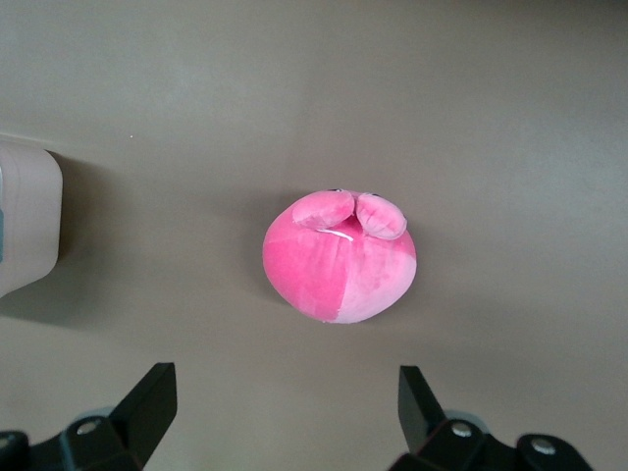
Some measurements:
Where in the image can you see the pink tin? Not in frame.
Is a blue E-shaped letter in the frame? No.
